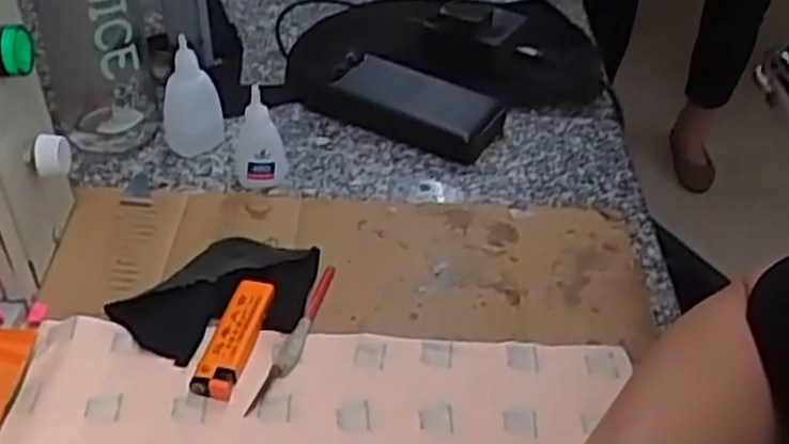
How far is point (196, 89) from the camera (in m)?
0.619
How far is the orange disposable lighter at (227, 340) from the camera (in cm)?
48.4
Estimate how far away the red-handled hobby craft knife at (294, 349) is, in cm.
49.3
